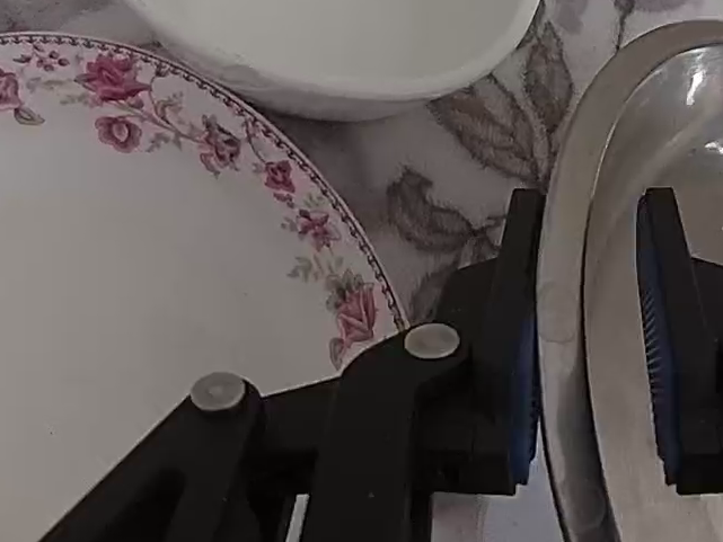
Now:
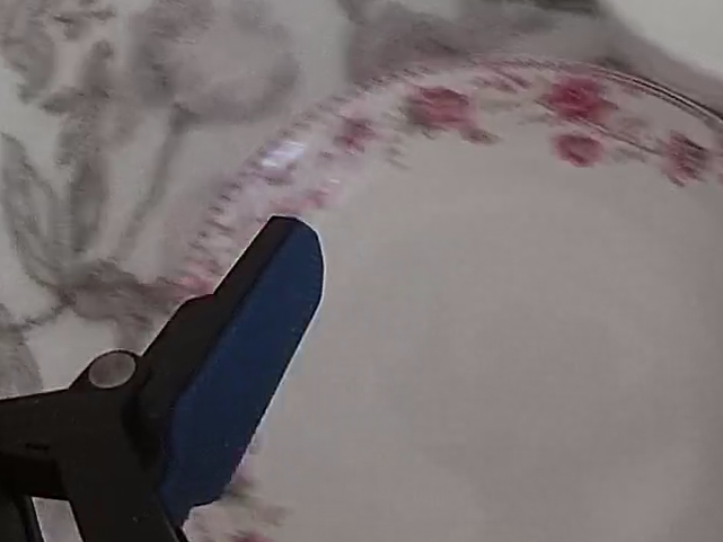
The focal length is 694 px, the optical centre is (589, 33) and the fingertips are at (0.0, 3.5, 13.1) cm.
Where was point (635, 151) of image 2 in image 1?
[171, 136]
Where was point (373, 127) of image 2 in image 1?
out of view
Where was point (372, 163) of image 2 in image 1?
out of view
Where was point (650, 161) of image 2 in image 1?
[186, 148]
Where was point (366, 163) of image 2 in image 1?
out of view
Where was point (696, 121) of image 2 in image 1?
[223, 106]
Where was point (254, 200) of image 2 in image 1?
out of view
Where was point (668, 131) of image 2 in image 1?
[200, 116]
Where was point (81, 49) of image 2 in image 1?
out of view
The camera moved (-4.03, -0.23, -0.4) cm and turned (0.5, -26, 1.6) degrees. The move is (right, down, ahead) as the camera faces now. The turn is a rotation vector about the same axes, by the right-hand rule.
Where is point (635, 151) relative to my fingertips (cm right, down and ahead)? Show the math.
Same point in image 1: (171, 136)
Lens distortion: too large to triangulate
Depth by eye ≈ 18.6 cm
Right of the camera = (x − centre x) × depth ÷ focal length = (635 − 589) × 18.6 ÷ 694 = 1.2 cm
Down from the camera = (y − centre y) × depth ÷ focal length = (151 − 33) × 18.6 ÷ 694 = 3.2 cm
From the fingertips = (right, down, depth) − fingertips = (1.2, 3.2, 18.6) − (0.0, 3.5, 13.1) = (1.2, -0.3, 5.5) cm
Between the fingers? no
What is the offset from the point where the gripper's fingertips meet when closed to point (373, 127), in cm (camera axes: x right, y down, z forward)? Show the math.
Same point in image 1: out of view, so can't triangulate
Depth by eye ≈ 17.8 cm
Right of the camera ≈ -5.7 cm
Down from the camera ≈ 2.5 cm
From the fingertips = (right, down, depth) − fingertips = (-5.7, 2.5, 17.8) − (0.0, 3.5, 13.1) = (-5.7, -1.0, 4.7) cm
Between the fingers? no
